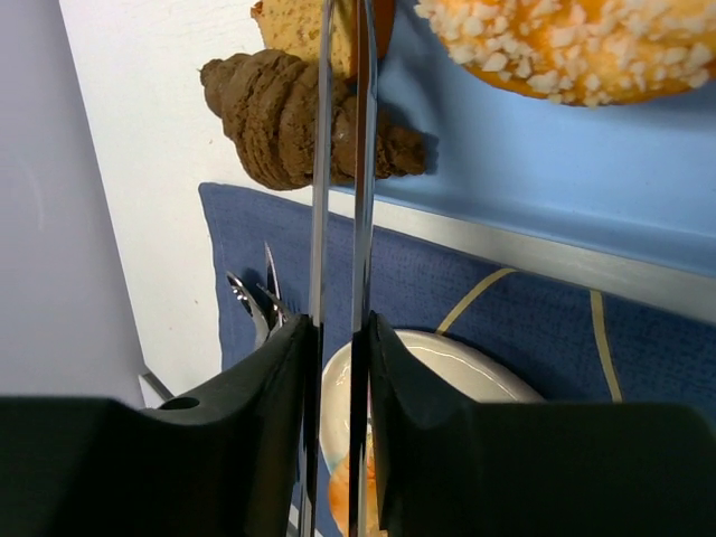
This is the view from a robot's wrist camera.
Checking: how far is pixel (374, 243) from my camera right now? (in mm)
I'd estimate 242mm.

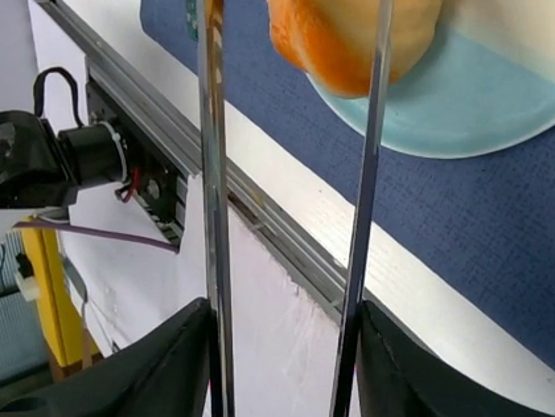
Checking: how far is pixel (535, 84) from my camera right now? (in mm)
I'd estimate 194mm.

